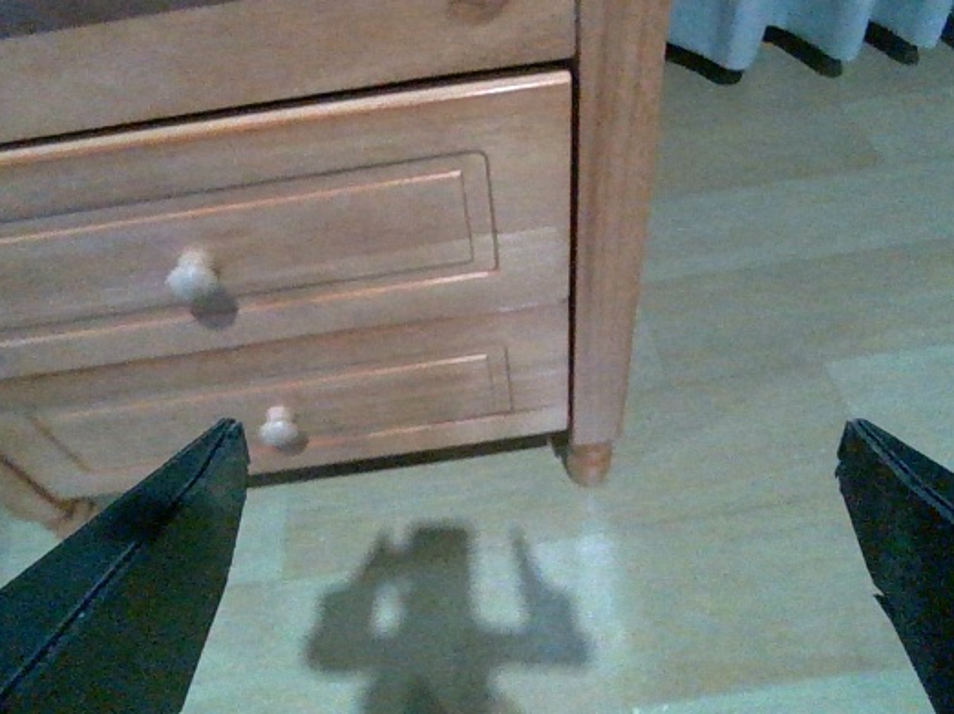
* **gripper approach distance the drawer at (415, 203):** 23.6cm
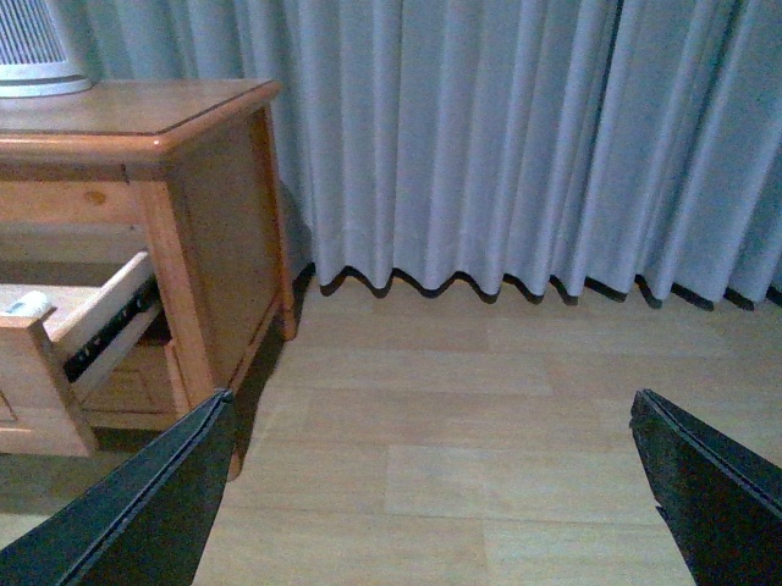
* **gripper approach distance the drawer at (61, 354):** 23.8cm
